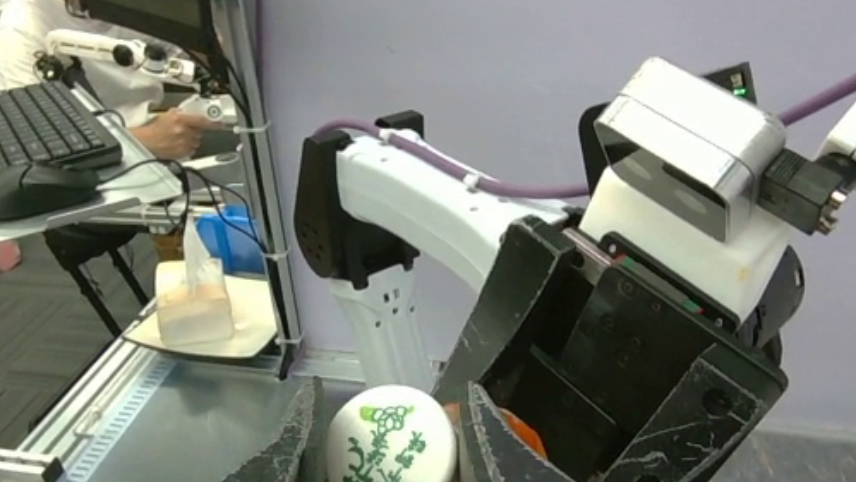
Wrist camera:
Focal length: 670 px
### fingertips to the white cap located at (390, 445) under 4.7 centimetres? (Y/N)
Y

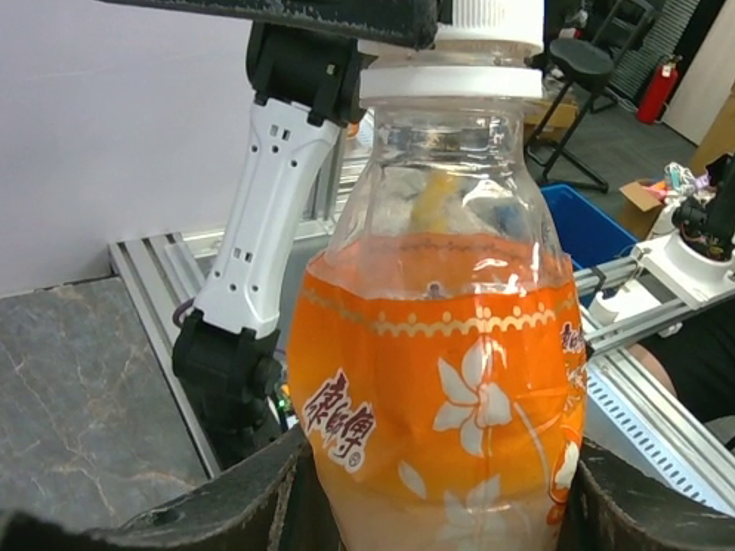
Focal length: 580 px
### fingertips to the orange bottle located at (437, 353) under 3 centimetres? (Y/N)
N

